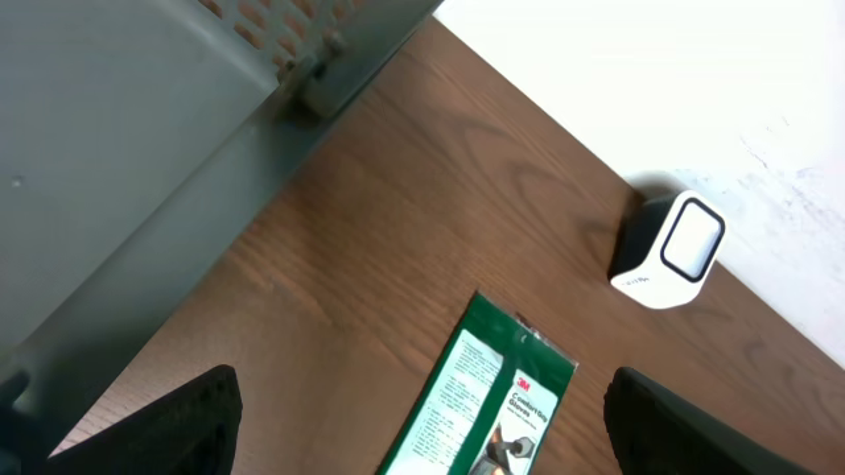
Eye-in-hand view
Would you say the green packet is left or right of the gripper?
=> right
What forward advance puts the fingertips level with the green packet?
=> 0.225 meters
